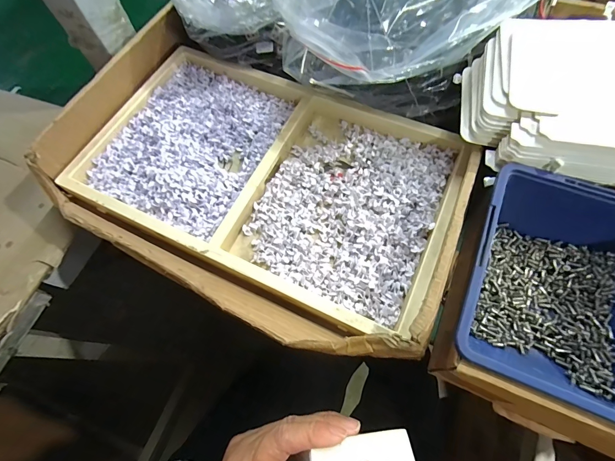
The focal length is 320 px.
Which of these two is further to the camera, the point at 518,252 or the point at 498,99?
the point at 518,252

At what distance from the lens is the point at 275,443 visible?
20.5cm

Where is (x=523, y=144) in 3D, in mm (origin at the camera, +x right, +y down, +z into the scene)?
(147, -58, 213)

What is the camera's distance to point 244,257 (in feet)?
0.867

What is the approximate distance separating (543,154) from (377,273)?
0.456ft

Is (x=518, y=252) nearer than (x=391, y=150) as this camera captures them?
Yes

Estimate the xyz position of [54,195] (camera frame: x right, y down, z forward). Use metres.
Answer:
(-0.206, -0.028, 0.256)

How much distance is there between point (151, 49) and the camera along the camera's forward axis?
322 millimetres

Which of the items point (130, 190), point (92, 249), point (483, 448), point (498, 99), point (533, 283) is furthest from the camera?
point (483, 448)

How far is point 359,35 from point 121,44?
0.777 ft

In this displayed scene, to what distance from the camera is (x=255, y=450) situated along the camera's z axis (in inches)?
8.13

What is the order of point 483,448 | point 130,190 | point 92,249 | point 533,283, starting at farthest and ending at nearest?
point 483,448 → point 92,249 → point 130,190 → point 533,283

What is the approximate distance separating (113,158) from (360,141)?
234mm

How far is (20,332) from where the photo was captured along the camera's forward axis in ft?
0.913

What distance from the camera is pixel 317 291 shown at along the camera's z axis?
0.246 metres

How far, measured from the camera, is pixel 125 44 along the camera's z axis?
0.301 m

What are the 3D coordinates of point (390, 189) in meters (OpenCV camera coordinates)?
(0.072, -0.036, 0.273)

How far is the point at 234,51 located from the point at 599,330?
382mm

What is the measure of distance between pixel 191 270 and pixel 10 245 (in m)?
0.190

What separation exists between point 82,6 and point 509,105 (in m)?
0.345

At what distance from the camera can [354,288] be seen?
24.5 centimetres

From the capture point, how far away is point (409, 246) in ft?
0.823

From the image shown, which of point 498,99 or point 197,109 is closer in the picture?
point 498,99
